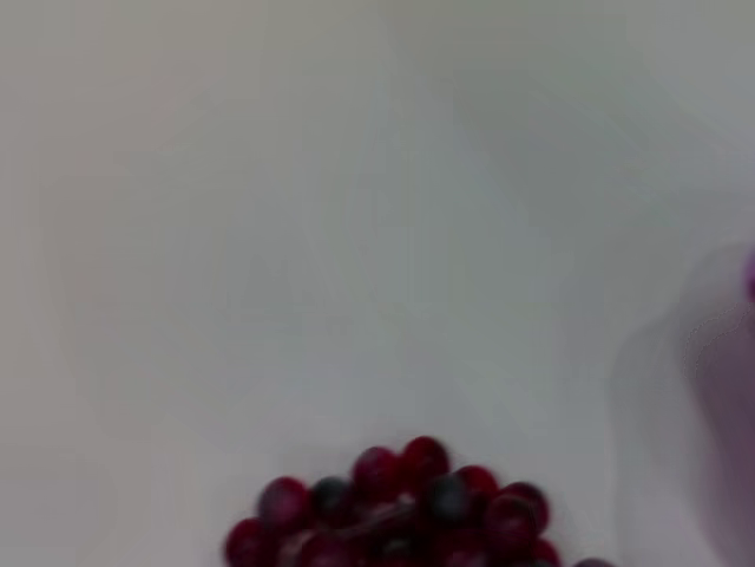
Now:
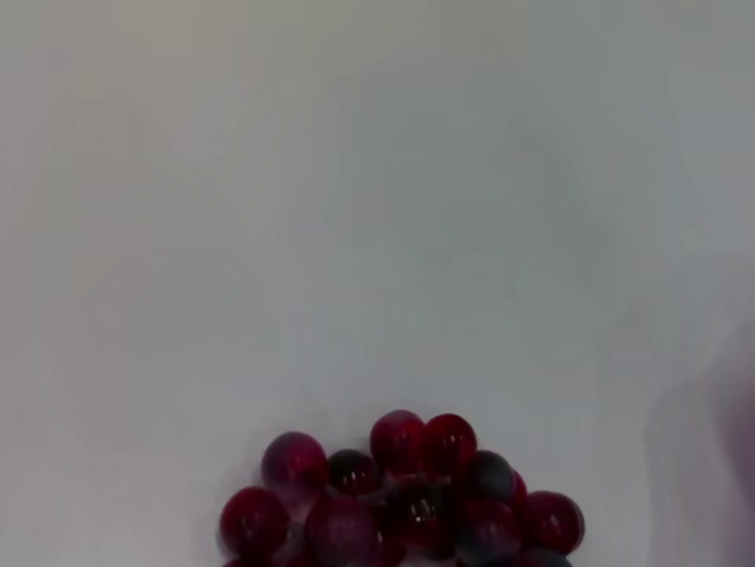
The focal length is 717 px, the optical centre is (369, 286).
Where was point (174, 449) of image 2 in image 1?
[193, 477]
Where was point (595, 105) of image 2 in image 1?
[543, 74]
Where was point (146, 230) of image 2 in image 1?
[146, 292]
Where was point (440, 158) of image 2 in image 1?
[397, 165]
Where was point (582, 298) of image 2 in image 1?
[540, 272]
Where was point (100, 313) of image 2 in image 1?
[118, 372]
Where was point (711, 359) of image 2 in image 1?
[670, 306]
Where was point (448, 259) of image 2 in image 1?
[412, 261]
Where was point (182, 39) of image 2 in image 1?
[152, 104]
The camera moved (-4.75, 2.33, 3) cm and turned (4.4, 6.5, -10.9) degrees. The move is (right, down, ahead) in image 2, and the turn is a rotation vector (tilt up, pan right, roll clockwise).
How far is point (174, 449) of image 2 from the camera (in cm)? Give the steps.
Match in image 1: (193, 477)
Lens distortion: small
Without the rotation = (193, 477) rotated by (-4.4, -6.5, 10.9) degrees = (58, 498)
Parallax in x = 58 - 174 = -116 px
Pixels from centre = 58 - 369 = -311 px
Depth = (focal length * move right - pixels from centre * move ahead) / parallax = (717 * (-4.75) - (-311) * 3) / (-116) = (-3405.75 - (-933)) / (-116) = -2472.75 / (-116) = 21.3 cm
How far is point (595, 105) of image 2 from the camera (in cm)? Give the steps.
Match in image 1: (543, 74)
Lens distortion: small
Without the rotation = (543, 74) rotated by (-4.4, -6.5, 10.9) degrees = (487, 164)
Parallax in x = 487 - 595 = -108 px
Pixels from centre = 487 - 369 = 118 px
Depth = (focal length * move right - pixels from centre * move ahead) / parallax = (717 * (-4.75) - 118 * 3) / (-108) = (-3405.75 - 354) / (-108) = -3759.75 / (-108) = 34.8 cm
